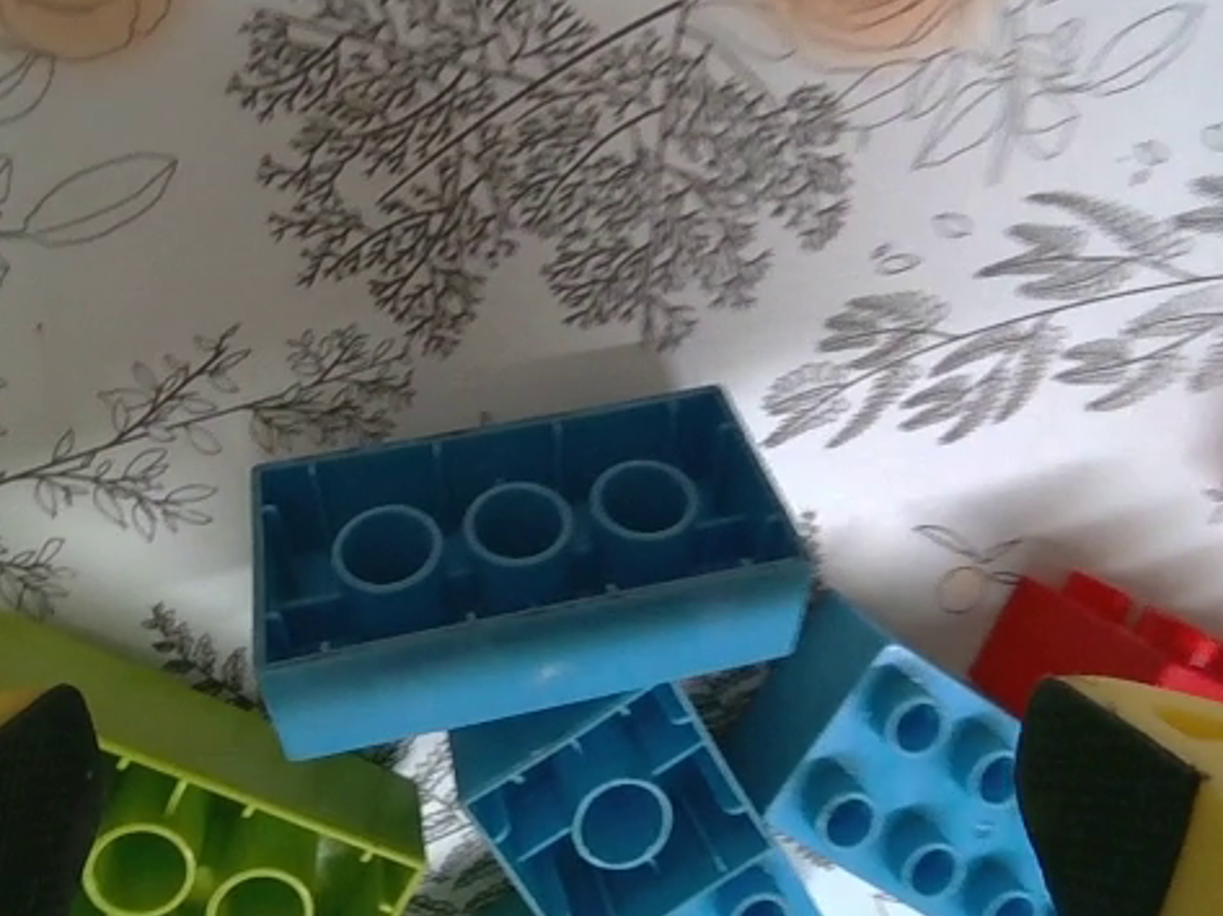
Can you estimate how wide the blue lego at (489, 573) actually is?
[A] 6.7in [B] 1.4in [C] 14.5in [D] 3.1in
B
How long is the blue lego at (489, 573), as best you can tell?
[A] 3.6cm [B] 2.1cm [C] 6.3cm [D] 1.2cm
C
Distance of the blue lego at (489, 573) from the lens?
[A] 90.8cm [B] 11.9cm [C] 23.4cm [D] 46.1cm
B
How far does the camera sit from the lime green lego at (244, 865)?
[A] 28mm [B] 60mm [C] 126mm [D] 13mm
C
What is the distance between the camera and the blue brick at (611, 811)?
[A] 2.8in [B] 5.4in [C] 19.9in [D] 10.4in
B
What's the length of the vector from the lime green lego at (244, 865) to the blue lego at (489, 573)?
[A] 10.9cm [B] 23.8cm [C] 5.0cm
C
